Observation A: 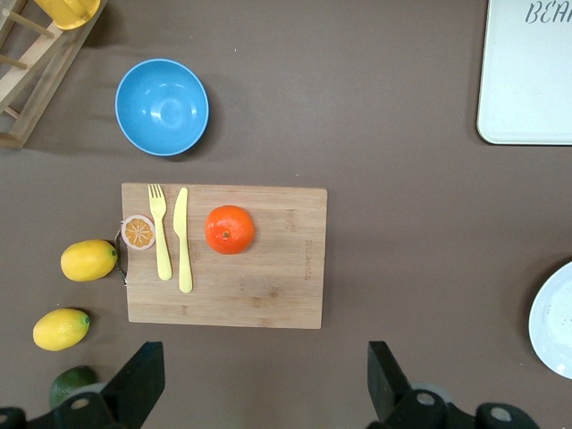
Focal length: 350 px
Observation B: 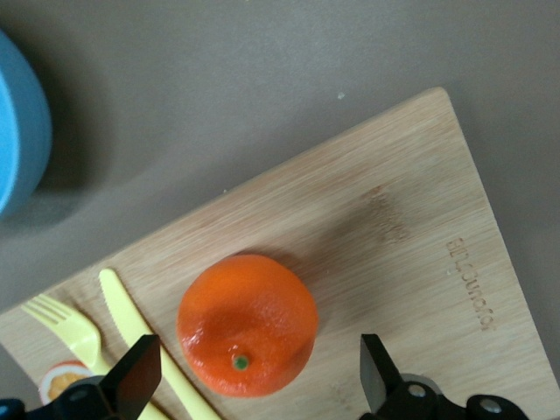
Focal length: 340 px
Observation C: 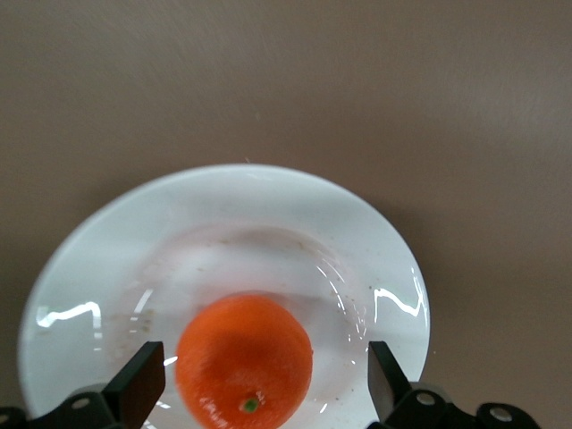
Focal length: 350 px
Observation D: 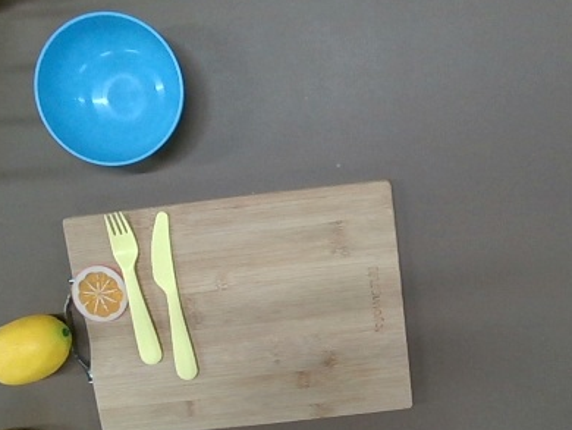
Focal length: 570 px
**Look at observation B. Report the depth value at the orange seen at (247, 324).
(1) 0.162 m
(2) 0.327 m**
1

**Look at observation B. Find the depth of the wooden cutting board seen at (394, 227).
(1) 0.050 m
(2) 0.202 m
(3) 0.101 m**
2

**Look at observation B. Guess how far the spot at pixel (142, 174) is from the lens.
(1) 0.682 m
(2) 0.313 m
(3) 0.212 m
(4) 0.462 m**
3

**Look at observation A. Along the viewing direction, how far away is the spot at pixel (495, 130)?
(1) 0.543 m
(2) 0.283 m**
1

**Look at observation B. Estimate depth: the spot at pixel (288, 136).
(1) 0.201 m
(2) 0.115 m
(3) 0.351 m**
1

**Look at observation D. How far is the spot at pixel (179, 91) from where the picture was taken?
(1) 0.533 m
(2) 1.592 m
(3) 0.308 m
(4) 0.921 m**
1

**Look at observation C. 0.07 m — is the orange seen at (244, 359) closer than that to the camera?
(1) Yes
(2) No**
2

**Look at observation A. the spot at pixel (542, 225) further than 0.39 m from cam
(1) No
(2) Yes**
2

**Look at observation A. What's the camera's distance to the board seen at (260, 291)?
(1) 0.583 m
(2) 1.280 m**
1

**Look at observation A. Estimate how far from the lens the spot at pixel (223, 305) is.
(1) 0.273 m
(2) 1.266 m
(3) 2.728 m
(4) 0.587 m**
4

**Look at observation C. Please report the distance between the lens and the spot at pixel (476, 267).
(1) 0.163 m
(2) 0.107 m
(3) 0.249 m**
3

